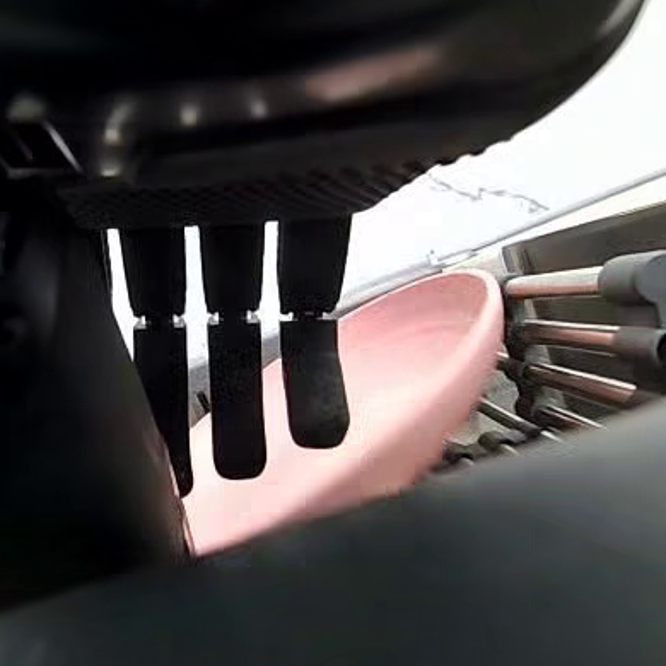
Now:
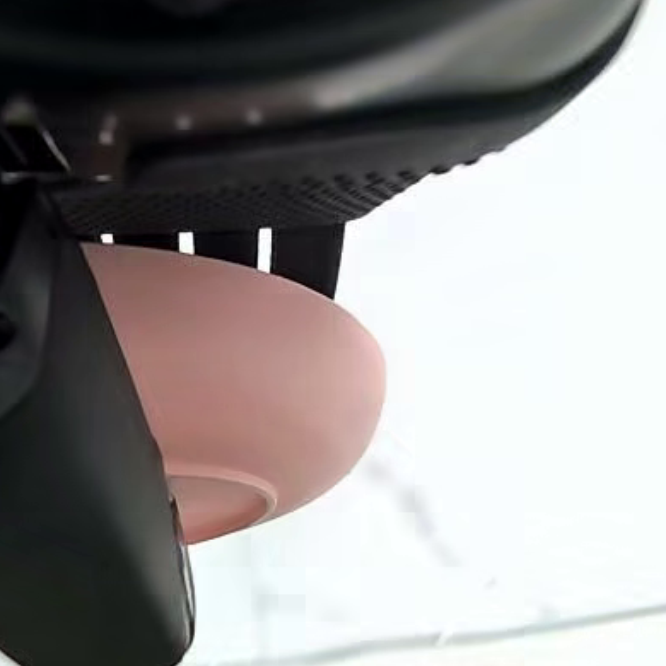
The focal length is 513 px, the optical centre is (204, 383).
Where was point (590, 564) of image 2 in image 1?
[572, 141]
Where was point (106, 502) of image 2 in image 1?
on the gripper
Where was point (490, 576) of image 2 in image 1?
[473, 180]
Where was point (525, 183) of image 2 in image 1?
out of view
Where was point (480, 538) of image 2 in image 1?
hidden
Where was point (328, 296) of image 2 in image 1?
moved
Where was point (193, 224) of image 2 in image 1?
on the gripper
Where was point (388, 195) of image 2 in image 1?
on the gripper
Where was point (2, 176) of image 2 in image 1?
on the gripper
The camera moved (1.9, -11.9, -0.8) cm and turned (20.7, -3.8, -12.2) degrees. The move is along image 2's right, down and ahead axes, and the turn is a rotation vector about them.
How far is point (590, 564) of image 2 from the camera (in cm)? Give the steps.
In image 1: (572, 141)
Lens distortion: small
Corrected for the turn = (572, 141) rotated by (-20.7, 3.8, 12.2) degrees = (620, 416)
Disparity in y = 416 − 564 = -148 px
Pixels from centre = 416 − 383 = 33 px
Depth = (focal length × move down − pixels from centre × move ahead) / disparity = (513 × (-11.9) − 33 × (-0.8)) / (-148) = (-6104.7 − (-26.4)) / (-148) = -6078.3 / (-148) = 41.1 cm
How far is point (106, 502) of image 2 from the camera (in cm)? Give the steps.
In image 1: it moves with the camera, so can't triangulate
Depth by eye ≈ 6.8 cm
